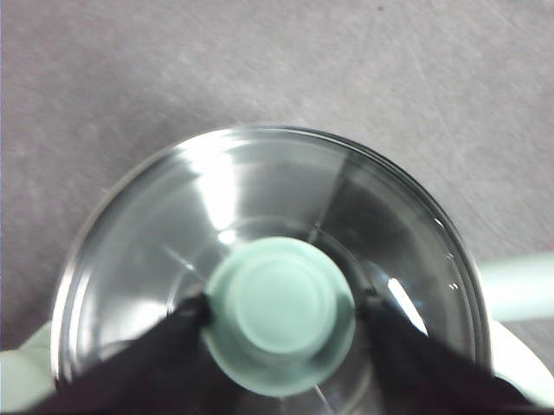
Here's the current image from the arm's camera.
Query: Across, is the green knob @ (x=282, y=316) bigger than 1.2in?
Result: yes
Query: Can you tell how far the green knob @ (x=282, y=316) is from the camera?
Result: 0.114m
